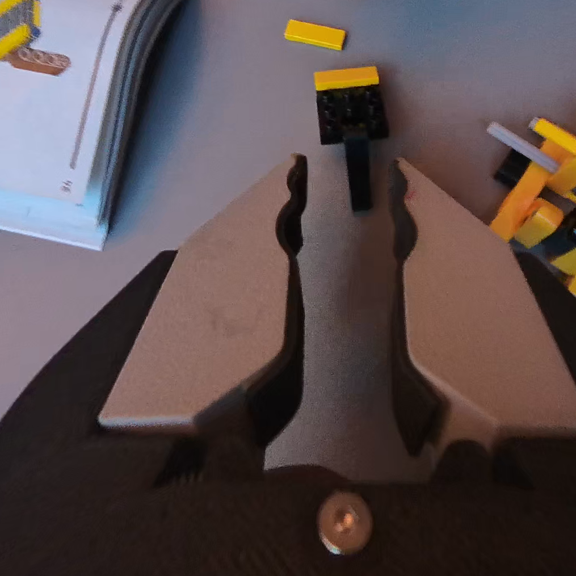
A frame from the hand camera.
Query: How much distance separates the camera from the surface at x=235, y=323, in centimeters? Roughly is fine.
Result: 8 cm
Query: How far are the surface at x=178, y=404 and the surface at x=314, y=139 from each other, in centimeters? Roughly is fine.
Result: 13 cm
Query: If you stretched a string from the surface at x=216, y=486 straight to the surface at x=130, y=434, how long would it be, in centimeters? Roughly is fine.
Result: 2 cm
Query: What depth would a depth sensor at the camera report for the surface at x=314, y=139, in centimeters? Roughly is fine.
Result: 17 cm
